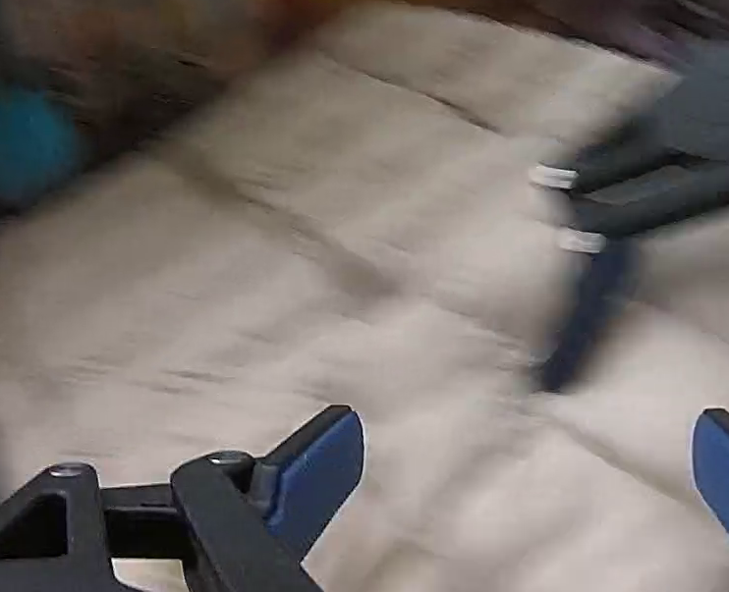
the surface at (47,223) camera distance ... 17.6 in
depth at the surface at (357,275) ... 13.1 in
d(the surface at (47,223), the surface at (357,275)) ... 9.4 in
